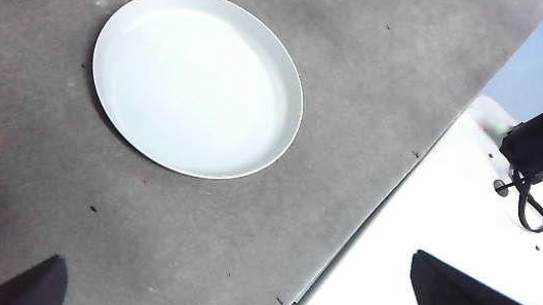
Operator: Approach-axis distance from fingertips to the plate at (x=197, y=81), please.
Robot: 308 mm
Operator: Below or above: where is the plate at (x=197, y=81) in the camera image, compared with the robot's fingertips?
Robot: above
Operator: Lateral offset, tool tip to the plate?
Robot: 40 mm to the left
